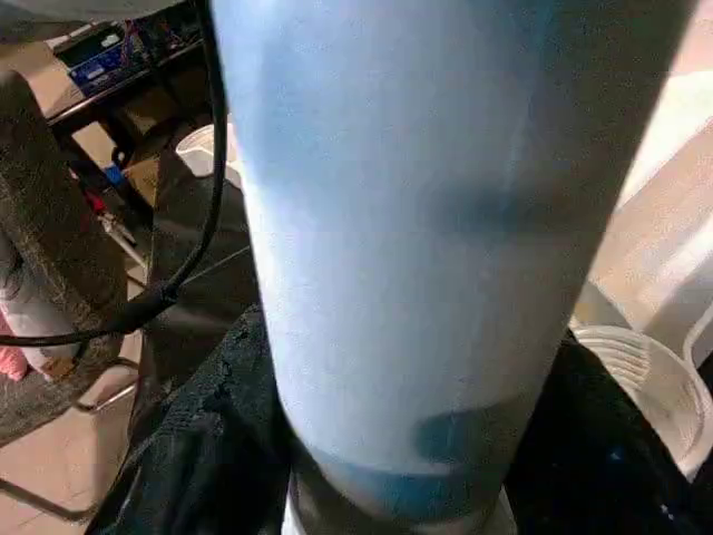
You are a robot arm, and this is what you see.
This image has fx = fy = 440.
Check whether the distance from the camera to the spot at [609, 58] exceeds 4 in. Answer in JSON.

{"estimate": false}

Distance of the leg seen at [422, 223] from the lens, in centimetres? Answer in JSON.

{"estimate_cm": 4.8}

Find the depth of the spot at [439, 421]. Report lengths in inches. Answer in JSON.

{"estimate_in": 2.4}

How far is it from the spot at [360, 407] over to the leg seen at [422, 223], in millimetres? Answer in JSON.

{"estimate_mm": 29}

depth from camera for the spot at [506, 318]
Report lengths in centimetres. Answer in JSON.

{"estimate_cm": 5.4}

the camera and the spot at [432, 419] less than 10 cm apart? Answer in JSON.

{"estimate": true}

